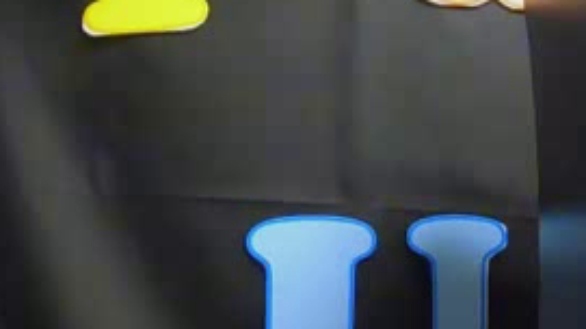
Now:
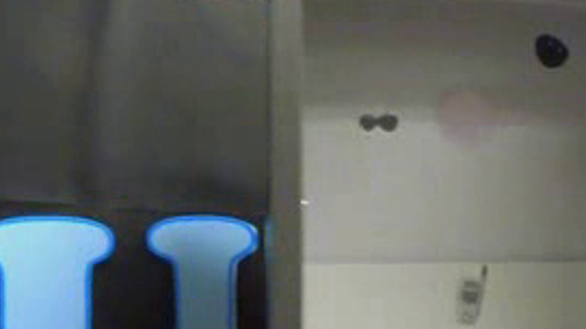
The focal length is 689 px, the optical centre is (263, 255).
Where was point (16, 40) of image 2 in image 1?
[270, 48]
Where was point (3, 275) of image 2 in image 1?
[270, 272]
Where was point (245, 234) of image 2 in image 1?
[497, 232]
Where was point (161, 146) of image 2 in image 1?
[416, 149]
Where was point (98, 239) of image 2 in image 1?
[362, 237]
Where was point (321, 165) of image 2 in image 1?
out of view
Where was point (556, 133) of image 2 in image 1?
out of view
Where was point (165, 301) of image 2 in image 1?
[422, 295]
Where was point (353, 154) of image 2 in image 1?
out of view
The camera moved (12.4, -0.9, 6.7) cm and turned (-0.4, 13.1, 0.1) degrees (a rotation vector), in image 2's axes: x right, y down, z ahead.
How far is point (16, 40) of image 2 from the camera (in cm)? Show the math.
Same point in image 1: (270, 48)
Lens distortion: too large to triangulate
Depth ≈ 79.2 cm
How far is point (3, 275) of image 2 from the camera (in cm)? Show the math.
Same point in image 1: (270, 272)
Lens distortion: too large to triangulate
Depth ≈ 75.2 cm
